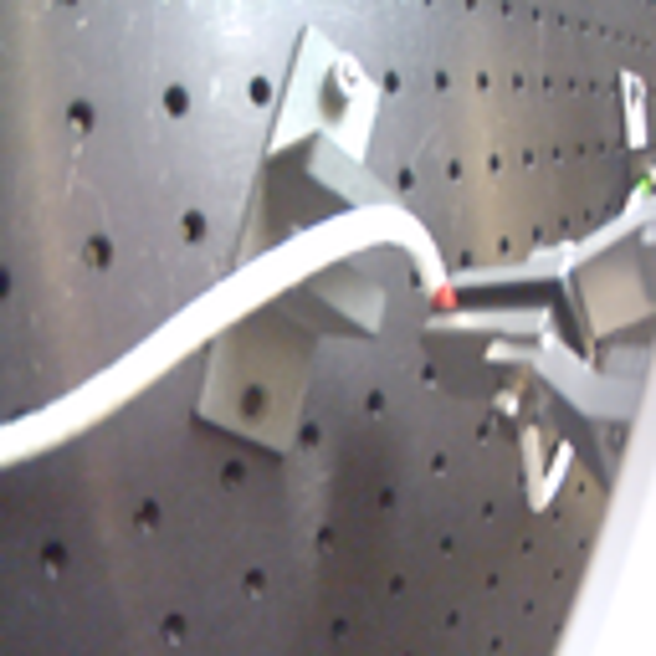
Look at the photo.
Prompt: Which lies at the greater depth: point (622,151) or point (38,156)? Answer in a sentence.
Response: In terms of distance to the camera, between point (622,151) and point (38,156) the larger belongs to point (622,151).

Prompt: How much distance separates the camera from point (479,484)? Answer in a sentence.
Response: Point (479,484) sits 19.9 cm from the camera.

Prompt: Point (243,448) — depth? Answer in a sentence.
Response: Point (243,448) lies at roughly 14.0 cm from the camera.

Prompt: How far into the scene is point (125,463), counting from the camera? Answer in a sentence.
Response: By my estimate, point (125,463) is 12.1 cm from the camera.

Prompt: depth of point (197,515)
Answer in a sentence.
Response: The camera's distance to point (197,515) comes out to 13.3 cm.

